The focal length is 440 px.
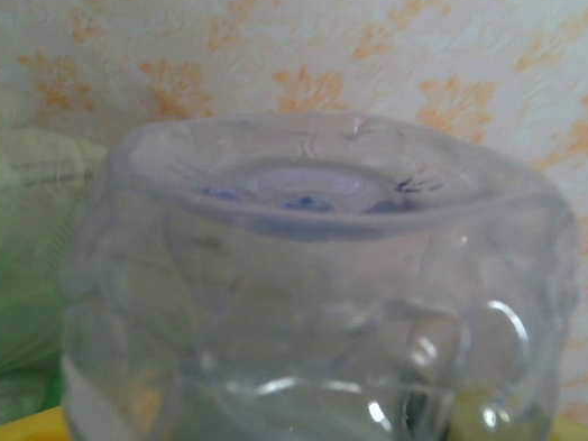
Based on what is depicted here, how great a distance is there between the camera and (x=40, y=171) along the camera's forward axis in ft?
0.500

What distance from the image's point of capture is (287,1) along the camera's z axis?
0.260 metres

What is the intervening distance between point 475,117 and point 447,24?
2.55 inches

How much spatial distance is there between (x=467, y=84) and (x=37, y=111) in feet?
1.045

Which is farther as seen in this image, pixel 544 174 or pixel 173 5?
pixel 544 174

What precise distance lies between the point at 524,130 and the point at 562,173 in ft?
0.153

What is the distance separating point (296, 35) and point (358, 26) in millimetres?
38

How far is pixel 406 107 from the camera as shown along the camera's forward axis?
0.962 feet

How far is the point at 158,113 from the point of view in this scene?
331 millimetres

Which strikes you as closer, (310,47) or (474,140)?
(310,47)

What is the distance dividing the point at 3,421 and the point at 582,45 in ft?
1.441

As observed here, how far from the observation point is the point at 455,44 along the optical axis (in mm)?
261

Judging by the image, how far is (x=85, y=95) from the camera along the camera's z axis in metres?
0.329

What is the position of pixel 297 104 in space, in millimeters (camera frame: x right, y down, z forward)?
(3, -79, 306)

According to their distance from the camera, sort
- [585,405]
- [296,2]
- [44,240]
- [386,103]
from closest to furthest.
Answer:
[44,240] → [296,2] → [386,103] → [585,405]

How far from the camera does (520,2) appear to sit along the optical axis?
0.789 ft

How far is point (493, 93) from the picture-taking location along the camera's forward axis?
0.277m

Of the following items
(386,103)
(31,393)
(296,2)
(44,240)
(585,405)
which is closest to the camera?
(44,240)

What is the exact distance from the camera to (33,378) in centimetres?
32.2

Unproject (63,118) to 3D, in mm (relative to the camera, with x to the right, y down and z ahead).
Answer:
(-184, -81, 348)

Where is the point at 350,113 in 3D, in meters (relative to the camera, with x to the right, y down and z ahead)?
(0.038, -0.073, 0.305)

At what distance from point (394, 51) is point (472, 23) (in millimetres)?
45

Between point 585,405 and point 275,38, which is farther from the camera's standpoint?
point 585,405
